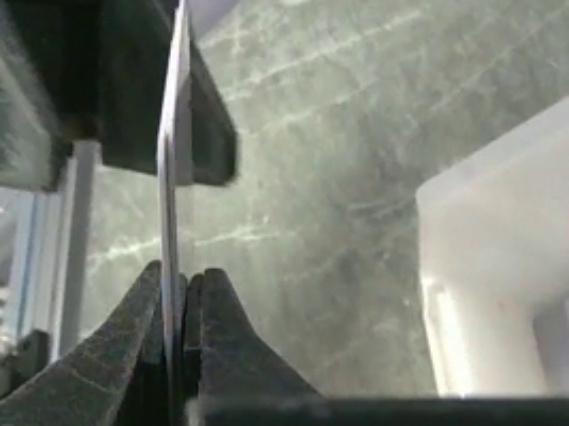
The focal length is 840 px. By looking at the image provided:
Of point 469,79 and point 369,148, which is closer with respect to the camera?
point 469,79

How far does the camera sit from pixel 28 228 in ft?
2.295

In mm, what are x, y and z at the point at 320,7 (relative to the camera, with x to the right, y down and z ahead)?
(20, -119, 484)

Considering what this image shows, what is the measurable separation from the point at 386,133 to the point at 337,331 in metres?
0.096

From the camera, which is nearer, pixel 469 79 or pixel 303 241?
pixel 469 79

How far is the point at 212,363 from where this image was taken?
0.101m

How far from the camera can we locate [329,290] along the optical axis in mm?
392

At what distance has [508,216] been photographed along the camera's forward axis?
0.827ft

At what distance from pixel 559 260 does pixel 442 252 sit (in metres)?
0.038

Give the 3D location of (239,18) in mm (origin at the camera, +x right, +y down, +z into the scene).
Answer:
(-30, -130, 556)

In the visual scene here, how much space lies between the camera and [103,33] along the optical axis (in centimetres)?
24.4

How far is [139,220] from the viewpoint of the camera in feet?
1.849

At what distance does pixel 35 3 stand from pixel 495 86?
0.198 m

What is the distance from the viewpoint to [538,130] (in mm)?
228

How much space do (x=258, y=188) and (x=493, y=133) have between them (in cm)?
15.4

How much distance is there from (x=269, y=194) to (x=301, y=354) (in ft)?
0.329

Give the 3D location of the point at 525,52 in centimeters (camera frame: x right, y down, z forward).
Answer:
(9.9, -6.7, 35.1)

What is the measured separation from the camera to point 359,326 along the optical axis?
0.369m

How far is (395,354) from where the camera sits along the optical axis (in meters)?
0.348
